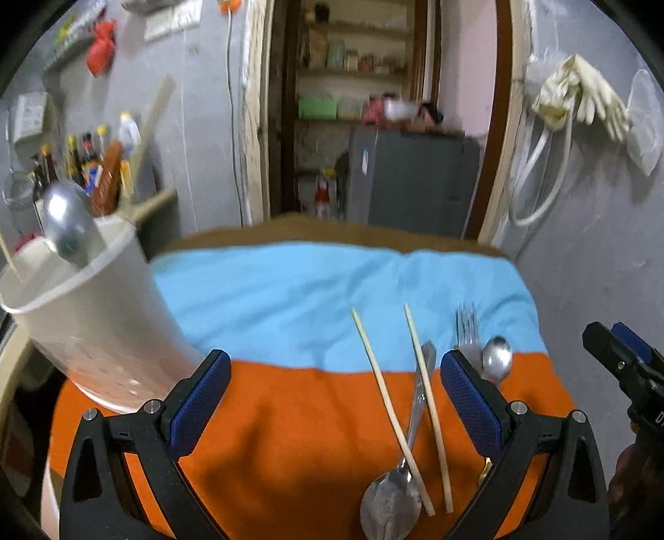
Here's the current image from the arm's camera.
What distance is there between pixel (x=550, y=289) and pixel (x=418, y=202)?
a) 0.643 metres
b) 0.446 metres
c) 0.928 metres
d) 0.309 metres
a

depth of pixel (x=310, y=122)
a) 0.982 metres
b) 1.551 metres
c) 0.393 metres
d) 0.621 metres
b

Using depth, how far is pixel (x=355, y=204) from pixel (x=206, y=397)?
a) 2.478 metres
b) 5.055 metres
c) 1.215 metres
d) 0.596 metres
c

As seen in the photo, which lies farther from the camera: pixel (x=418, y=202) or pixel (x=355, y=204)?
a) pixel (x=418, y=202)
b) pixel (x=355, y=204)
b

